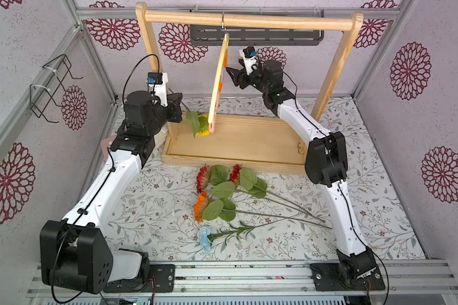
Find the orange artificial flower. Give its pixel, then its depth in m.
(205, 208), 0.819 m
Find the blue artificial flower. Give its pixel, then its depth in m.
(204, 237), 0.787 m
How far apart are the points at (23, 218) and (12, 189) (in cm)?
9.9
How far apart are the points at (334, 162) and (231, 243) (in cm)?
41.7
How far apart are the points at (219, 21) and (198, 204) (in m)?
0.554
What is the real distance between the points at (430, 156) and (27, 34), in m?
1.299
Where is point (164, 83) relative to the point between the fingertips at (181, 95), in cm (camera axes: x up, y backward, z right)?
2.1, 10.6, -2.8
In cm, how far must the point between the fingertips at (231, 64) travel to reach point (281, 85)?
22.8
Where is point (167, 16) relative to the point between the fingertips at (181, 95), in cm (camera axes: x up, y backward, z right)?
17.9, 16.2, -0.8
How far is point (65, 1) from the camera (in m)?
0.887
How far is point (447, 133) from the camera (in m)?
0.781
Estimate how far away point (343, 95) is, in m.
1.267
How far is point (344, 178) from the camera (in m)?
0.672
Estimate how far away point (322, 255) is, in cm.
79.8
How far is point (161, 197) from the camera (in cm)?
91.7
